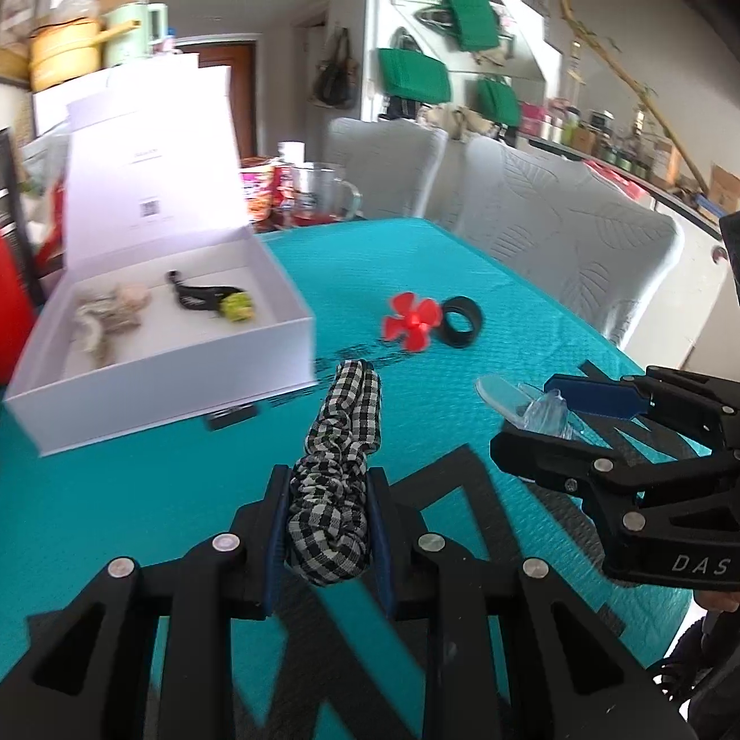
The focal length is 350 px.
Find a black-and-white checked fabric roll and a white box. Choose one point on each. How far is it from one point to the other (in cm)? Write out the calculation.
Black-and-white checked fabric roll: at (327, 548), depth ≈ 8.8 cm
White box: at (138, 152), depth ≈ 31.5 cm
Difference in the image plane ≈ 40.3 cm
Depth difference = 31.5 - 8.8 = 22.7 cm
Total distance = √(difference in the image plane² + depth difference²) = √(40.3² + 22.7²) = 46.3 cm
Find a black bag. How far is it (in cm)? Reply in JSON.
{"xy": [333, 91], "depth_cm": 161.4}
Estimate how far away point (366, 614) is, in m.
0.14
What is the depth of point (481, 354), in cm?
28.9
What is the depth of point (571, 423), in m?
0.13
